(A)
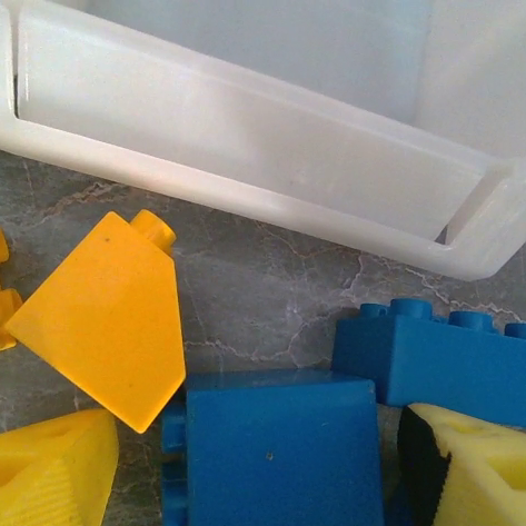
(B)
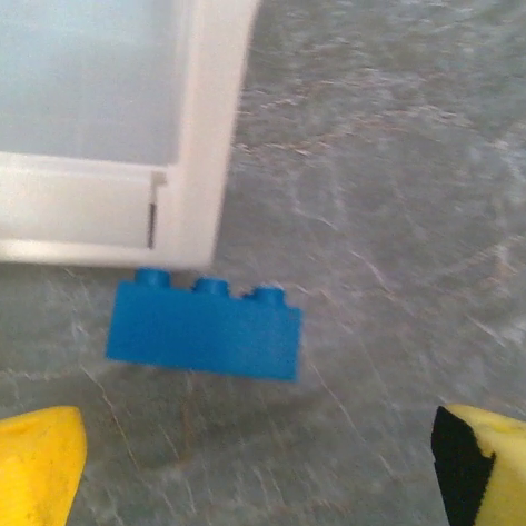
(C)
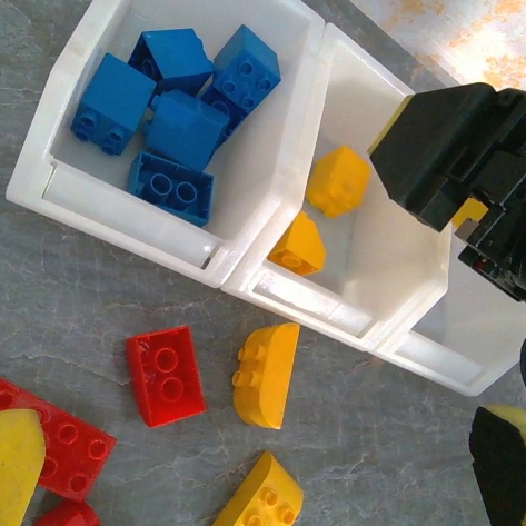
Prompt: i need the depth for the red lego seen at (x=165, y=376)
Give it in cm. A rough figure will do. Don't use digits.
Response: Twenty-three centimetres

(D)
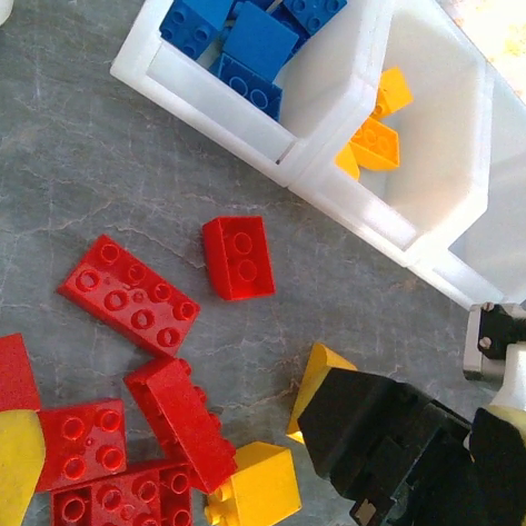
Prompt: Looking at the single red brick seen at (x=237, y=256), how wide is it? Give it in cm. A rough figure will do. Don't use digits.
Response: Four centimetres

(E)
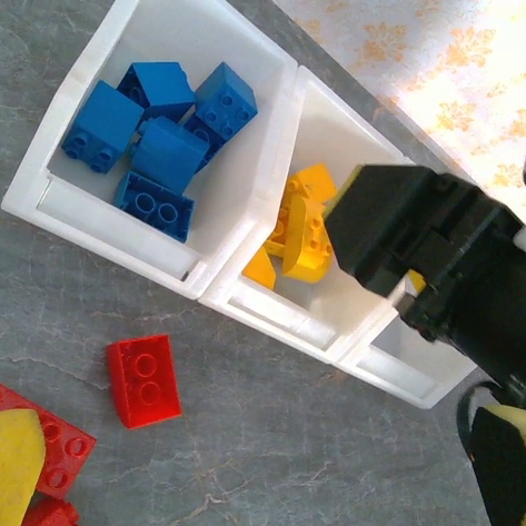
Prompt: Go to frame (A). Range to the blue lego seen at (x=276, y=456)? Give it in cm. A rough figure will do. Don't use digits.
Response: Eight centimetres

